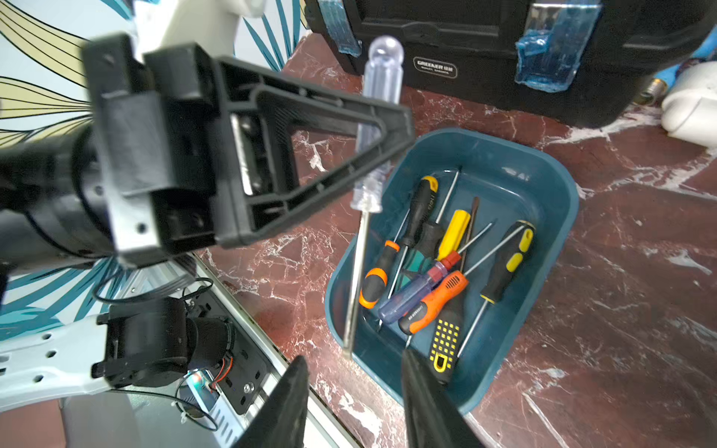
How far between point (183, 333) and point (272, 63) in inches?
22.03

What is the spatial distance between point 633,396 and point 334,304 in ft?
0.867

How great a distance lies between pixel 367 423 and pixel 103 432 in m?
0.481

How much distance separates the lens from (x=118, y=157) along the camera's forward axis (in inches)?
2.84

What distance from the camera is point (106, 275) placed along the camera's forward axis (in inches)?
20.18

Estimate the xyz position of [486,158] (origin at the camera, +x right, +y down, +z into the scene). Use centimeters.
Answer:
(14.7, -6.3, 27.6)

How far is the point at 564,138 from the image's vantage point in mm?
284

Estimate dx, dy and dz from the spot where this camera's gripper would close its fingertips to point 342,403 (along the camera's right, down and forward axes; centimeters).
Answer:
(-1.2, 14.9, 20.0)

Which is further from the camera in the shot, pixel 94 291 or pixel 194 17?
pixel 94 291

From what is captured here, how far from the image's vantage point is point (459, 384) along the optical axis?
9.25 inches

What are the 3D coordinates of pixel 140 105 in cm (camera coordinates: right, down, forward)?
(-6.1, -3.1, 7.3)

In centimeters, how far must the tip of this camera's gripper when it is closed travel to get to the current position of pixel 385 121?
9.3

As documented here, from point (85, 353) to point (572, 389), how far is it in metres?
0.450

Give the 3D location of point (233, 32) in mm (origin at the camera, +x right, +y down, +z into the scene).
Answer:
(-61, -90, 130)

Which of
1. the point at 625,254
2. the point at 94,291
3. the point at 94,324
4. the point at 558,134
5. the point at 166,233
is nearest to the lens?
the point at 166,233

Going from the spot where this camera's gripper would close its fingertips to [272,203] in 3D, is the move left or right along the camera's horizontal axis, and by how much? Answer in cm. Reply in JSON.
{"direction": "left", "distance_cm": 3.2}

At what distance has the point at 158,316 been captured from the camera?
27.4 centimetres

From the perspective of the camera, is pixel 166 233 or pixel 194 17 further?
pixel 194 17

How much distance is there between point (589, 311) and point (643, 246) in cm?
7.3

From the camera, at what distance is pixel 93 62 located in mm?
72

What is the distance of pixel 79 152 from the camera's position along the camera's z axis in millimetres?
99

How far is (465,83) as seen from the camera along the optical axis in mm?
315

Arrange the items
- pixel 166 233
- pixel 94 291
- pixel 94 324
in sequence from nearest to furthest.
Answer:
pixel 166 233
pixel 94 324
pixel 94 291

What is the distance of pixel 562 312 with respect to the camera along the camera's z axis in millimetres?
240

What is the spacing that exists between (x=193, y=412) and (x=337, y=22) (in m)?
0.551

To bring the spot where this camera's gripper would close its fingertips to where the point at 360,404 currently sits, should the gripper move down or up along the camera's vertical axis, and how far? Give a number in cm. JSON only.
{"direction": "down", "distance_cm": 14.6}

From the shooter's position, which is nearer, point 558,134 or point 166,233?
point 166,233
